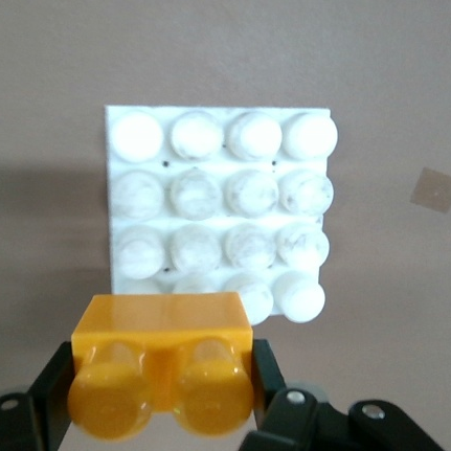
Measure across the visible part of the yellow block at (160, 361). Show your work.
Physical span ≈ 4.3 cm
Edges: (159, 295), (161, 410)
Span in pixels = √((161 − 159)² + (410 − 295)²) = 115 px
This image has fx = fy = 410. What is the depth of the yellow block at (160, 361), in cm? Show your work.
Depth = focal length × physical span ÷ span in pixels = 410 × 4.3 ÷ 115 = 15.3 cm
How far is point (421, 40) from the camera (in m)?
0.234
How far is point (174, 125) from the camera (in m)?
0.220
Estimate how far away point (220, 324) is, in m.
0.146
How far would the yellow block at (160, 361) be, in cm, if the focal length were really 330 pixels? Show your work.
Depth = focal length × physical span ÷ span in pixels = 330 × 4.3 ÷ 115 = 12.3 cm
